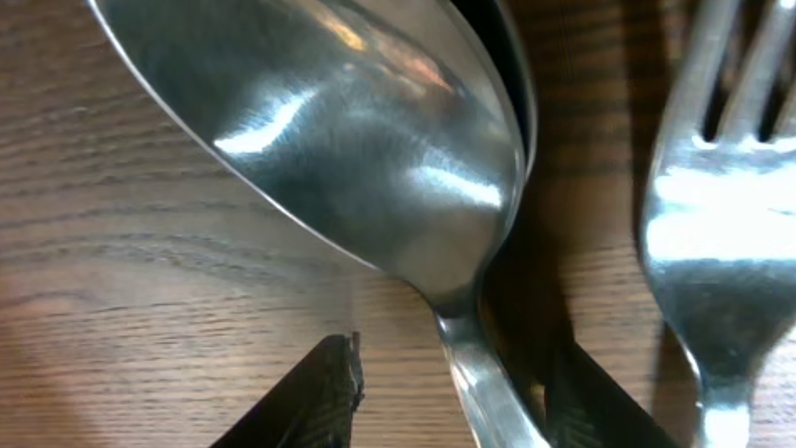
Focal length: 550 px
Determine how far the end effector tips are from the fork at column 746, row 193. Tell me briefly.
Around 56 millimeters, I'd say.
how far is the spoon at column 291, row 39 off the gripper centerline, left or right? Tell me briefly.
21 millimeters left, more or less.
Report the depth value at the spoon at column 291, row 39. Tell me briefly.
Maybe 75 millimeters.
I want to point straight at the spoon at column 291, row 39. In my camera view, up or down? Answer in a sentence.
The gripper should go up.
